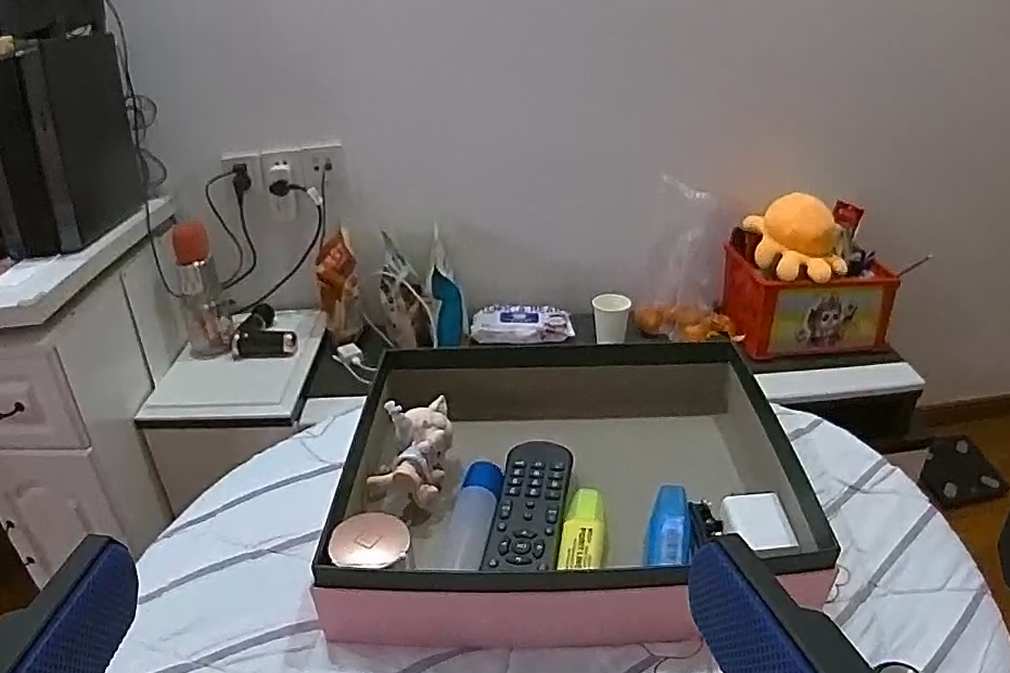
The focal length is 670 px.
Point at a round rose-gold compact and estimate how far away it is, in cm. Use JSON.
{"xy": [362, 538], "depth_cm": 34.5}
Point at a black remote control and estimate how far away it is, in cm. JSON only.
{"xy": [531, 507], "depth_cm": 40.1}
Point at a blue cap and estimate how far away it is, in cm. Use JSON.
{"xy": [483, 478], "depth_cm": 42.0}
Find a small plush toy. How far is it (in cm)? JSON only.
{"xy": [419, 456], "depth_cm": 42.2}
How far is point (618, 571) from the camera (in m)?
0.301
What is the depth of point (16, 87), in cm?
89.0
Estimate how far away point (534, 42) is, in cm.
112.2
